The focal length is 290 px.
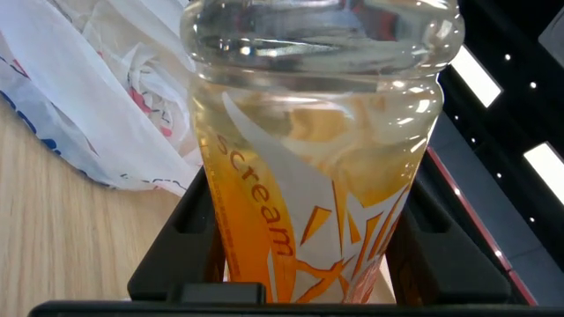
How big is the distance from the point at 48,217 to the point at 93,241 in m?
0.032

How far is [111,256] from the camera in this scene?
19.8cm

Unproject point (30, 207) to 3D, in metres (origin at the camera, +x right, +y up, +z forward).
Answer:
(-0.146, -0.028, 0.165)

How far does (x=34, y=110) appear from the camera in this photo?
18.8cm

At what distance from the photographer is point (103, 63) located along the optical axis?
0.669 ft

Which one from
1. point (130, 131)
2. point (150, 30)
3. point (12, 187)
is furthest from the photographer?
point (150, 30)

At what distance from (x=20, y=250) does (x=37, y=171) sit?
0.176 ft

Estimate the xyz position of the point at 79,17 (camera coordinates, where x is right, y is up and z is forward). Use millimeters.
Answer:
(-207, 146, 291)

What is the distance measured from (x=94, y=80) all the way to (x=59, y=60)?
23 millimetres

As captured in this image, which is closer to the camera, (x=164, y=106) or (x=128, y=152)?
(x=128, y=152)

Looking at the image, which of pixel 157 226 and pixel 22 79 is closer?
pixel 22 79

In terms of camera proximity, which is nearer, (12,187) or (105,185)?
(12,187)

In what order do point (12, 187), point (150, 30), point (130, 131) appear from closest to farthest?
1. point (12, 187)
2. point (130, 131)
3. point (150, 30)

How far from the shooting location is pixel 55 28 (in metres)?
0.189

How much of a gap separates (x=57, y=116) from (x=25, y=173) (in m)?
0.043

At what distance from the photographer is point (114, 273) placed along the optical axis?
0.194 m

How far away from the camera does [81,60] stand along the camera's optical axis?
0.199 meters

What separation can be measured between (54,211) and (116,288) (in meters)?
0.064

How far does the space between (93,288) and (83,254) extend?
0.072 ft

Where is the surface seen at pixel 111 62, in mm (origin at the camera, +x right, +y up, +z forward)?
(-188, 107, 313)

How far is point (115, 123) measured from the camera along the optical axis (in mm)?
216

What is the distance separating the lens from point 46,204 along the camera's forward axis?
0.571 ft

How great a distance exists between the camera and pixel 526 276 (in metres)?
1.921
